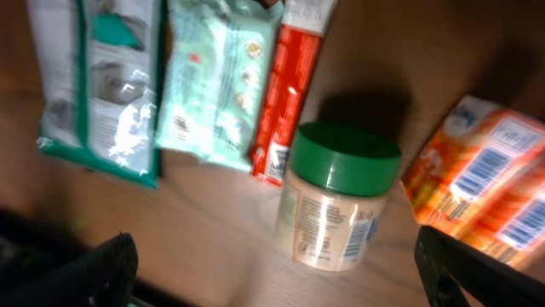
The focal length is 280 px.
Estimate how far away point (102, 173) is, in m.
0.294
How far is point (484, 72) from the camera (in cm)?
17.0
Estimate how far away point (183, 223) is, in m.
0.283
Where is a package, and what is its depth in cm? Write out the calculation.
Pixel: (226, 29)
Edges: (167, 66), (264, 86)
Size in pixels = sqrt((264 - 167)^2 + (86 - 66)^2) = 99 px
Actual size: about 7.1 cm
Depth = focal length * actual size / size in pixels = 280 * 7.1 / 99 = 20.1 cm
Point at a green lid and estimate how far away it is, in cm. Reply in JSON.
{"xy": [345, 160], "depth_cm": 14.5}
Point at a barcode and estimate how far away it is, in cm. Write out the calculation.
Pixel: (489, 165)
Edges: (464, 191), (500, 151)
Size in pixels = sqrt((500 - 464)^2 + (191 - 151)^2) = 54 px
Actual size: about 2.6 cm
Depth = focal length * actual size / size in pixels = 280 * 2.6 / 54 = 13.5 cm
